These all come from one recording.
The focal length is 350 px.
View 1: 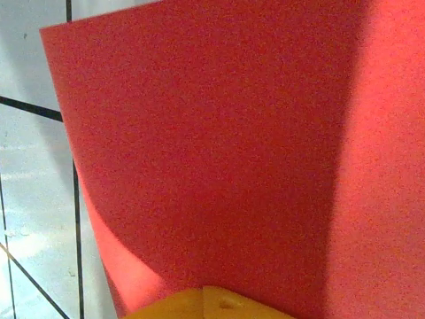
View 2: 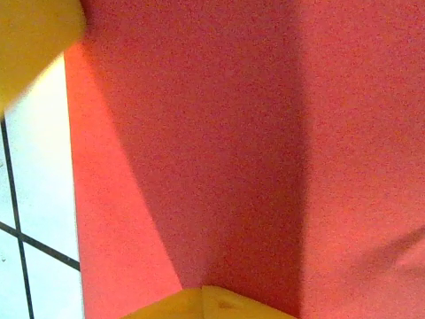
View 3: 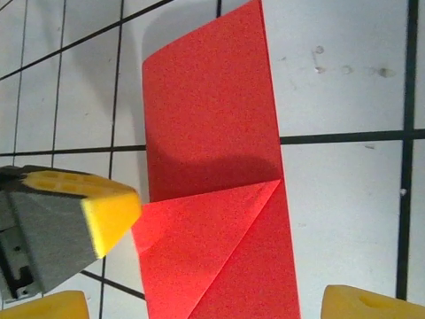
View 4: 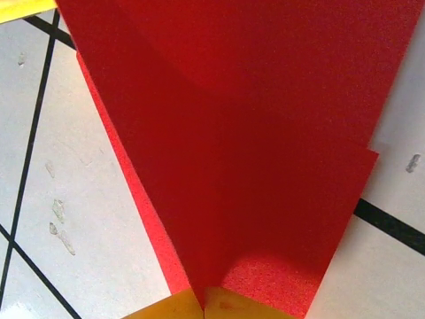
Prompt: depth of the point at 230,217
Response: 9.5 centimeters

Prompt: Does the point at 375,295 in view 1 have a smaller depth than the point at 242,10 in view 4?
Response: yes

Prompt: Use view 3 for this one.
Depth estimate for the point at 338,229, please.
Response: 15.1 centimeters

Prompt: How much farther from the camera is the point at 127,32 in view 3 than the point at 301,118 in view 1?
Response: 20.2 centimeters

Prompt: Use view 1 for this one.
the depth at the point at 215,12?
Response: 7.3 centimeters

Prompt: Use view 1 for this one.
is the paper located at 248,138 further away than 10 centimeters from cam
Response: no

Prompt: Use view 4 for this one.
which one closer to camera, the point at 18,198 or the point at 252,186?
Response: the point at 252,186

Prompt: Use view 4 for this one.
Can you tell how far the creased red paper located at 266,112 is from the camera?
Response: 8.7 centimeters

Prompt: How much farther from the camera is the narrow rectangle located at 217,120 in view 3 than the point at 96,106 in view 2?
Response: 10.4 centimeters

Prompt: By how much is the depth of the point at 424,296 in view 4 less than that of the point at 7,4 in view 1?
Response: 8.6 centimeters

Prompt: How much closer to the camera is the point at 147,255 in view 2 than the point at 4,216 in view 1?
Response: 11.1 centimeters

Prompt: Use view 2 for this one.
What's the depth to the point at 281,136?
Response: 7.1 centimeters

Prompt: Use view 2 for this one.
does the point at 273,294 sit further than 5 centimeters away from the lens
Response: yes

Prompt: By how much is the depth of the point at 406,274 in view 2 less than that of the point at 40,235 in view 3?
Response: 10.2 centimeters

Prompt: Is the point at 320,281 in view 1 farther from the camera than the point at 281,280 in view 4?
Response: no

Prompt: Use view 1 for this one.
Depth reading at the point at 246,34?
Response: 6.9 centimeters

